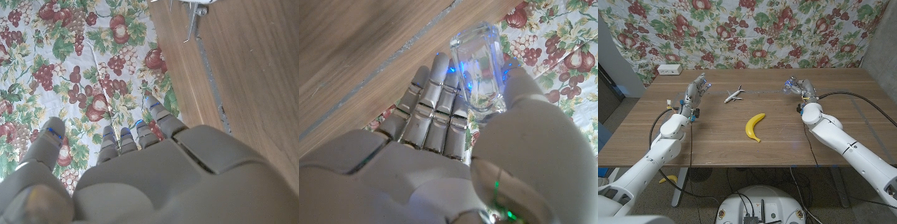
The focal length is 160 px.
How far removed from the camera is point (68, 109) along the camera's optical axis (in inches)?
19.43

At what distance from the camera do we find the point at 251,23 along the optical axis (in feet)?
0.534

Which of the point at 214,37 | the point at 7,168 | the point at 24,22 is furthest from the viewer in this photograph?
the point at 24,22

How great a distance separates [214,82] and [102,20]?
0.446 m

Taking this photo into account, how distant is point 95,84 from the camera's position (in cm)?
50.7

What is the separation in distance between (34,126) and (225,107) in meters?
0.551

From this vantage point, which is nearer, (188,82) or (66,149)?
(188,82)

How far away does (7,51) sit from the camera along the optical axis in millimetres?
499

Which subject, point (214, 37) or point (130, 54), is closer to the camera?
point (214, 37)

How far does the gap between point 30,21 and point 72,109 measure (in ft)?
1.129

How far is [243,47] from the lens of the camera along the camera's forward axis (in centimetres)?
18.2

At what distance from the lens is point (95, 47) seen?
0.517m

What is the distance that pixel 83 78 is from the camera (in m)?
0.505

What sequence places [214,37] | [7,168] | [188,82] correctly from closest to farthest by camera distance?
[214,37] < [188,82] < [7,168]

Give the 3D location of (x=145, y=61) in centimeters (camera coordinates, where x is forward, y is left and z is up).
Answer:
(52.7, 1.6, 15.2)

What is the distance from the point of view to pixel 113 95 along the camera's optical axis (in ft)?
1.673

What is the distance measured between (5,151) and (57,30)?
427 mm

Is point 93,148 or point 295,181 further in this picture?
point 93,148

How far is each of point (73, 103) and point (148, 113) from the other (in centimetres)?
25.1

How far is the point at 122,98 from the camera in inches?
20.17

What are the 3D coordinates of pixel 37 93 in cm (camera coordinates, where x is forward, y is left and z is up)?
(49.0, 38.5, 6.1)

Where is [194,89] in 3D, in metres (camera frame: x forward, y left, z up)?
(0.351, -0.089, 0.043)

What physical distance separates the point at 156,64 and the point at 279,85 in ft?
1.326
